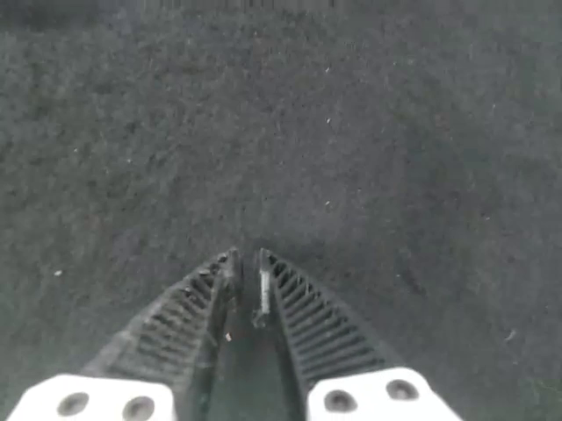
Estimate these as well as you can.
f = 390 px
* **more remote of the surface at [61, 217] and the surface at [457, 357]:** surface at [457, 357]
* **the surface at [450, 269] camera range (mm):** 161
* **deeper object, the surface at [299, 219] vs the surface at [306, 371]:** surface at [299, 219]
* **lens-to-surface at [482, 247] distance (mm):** 165
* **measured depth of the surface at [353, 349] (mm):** 93
